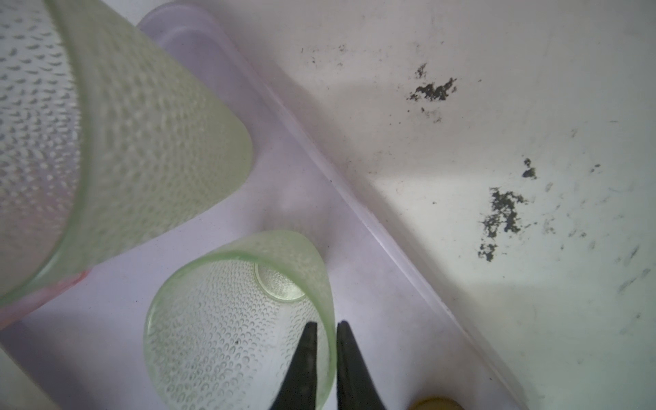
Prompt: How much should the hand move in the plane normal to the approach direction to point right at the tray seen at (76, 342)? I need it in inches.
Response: Move 7.5 inches left and 3.2 inches down.

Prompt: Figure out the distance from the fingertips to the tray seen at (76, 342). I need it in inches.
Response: Looks like 8.4 inches.

